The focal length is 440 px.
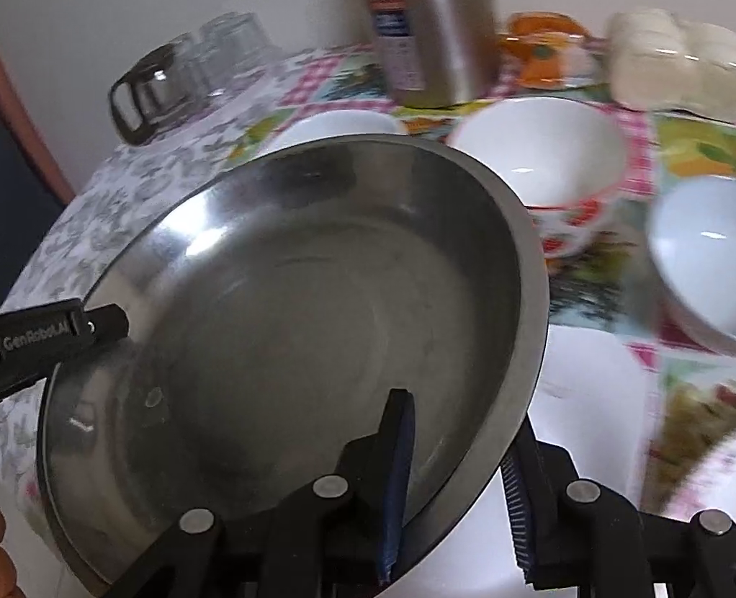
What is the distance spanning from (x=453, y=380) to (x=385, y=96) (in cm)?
38.7

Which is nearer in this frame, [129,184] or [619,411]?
[619,411]

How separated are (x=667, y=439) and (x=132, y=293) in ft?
0.967

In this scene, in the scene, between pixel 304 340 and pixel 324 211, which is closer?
pixel 304 340

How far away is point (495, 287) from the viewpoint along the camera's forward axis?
14.0 centimetres

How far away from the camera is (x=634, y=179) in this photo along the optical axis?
0.275 m

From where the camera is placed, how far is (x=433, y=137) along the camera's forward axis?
0.370 metres

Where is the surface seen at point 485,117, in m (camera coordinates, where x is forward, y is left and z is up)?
(0.271, -0.075, 0.122)

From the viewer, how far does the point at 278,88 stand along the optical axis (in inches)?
21.37

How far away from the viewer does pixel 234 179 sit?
0.741 feet

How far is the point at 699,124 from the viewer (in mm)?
287

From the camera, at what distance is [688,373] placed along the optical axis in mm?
190

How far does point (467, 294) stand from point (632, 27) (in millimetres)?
342

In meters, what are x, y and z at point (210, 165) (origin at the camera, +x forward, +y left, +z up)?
(0.466, 0.183, 0.148)

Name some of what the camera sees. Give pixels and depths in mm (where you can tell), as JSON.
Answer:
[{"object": "white bowl", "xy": [332, 127]}, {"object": "egg pack", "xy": [679, 70], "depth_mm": 265}, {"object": "glass coffee pot", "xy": [152, 91]}, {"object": "wide steel dish", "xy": [296, 300], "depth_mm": 194}, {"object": "plain white plate", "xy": [585, 408], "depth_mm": 188}]

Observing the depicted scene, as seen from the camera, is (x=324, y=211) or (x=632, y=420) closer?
(x=632, y=420)

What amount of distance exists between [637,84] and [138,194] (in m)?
0.556

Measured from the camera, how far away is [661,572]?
0.054 m
